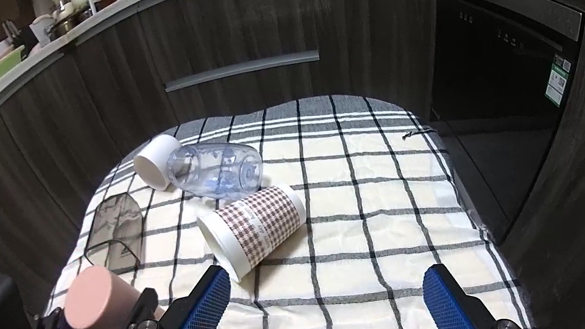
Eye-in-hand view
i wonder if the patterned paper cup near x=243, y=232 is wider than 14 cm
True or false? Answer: false
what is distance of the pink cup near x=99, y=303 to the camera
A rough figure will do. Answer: 14 cm
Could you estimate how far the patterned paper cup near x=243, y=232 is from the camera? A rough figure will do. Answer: 24 cm
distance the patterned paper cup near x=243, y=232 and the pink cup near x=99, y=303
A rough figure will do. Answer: 14 cm
